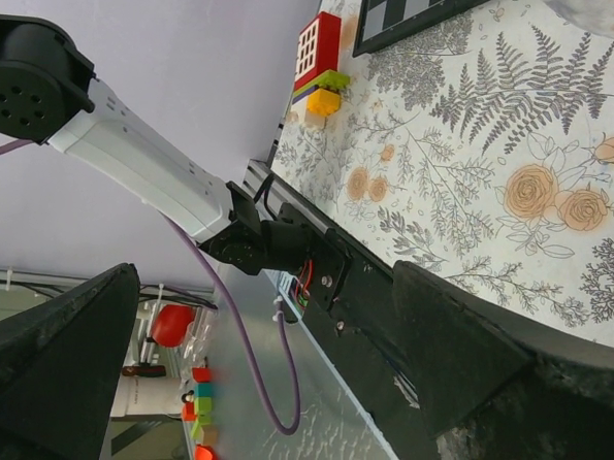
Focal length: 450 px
**Question:** For alignment with the floral cloth at 502,163, what lateral step should the arm take? Use inches.
**Answer:** It's 7.1 inches to the right.

**Question:** Given the gripper's current pointing direction, how far ahead of the fingertips is the floral cloth at 502,163? Use inches.
**Answer:** Around 6.7 inches forward.

